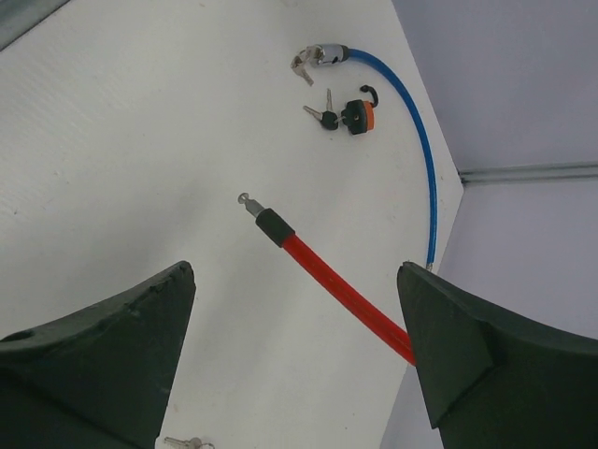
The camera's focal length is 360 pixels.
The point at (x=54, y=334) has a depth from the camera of 7 cm.
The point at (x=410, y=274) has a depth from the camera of 14 cm.
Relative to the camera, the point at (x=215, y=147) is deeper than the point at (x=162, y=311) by 24 cm.
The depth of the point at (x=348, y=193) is 52 cm.
